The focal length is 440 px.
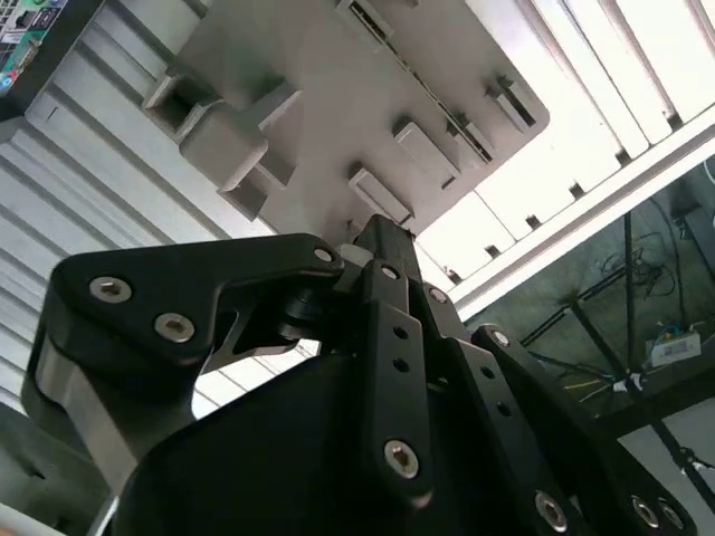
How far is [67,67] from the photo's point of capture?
1.014 feet

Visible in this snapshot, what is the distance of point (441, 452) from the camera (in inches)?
3.12

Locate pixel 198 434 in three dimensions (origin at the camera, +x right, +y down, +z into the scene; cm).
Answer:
(-2.2, 2.4, 6.3)

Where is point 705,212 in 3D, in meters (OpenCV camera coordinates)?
(0.963, -0.143, 1.205)

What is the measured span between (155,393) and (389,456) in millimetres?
39

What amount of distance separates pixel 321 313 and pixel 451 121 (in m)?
0.23

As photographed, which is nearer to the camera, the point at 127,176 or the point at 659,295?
the point at 127,176

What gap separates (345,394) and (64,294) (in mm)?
50

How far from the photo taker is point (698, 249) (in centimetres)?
127.0

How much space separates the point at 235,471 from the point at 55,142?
1.212 feet

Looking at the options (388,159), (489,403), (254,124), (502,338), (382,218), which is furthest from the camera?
(388,159)

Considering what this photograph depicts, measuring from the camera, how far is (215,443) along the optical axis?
0.06 m

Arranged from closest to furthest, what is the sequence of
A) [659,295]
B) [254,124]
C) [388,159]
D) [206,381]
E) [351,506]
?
[351,506], [254,124], [388,159], [206,381], [659,295]

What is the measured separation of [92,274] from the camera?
7.6cm

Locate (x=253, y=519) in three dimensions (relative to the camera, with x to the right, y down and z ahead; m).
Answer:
(-0.013, 0.032, 0.056)

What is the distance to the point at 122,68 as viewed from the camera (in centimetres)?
31.0

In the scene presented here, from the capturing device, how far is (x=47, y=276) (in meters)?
0.39

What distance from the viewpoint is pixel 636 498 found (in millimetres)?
83

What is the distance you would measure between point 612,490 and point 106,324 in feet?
0.31

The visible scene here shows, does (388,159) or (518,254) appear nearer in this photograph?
(388,159)

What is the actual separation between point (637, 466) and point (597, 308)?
1.44m

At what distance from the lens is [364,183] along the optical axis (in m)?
0.33

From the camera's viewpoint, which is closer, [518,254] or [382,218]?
[382,218]
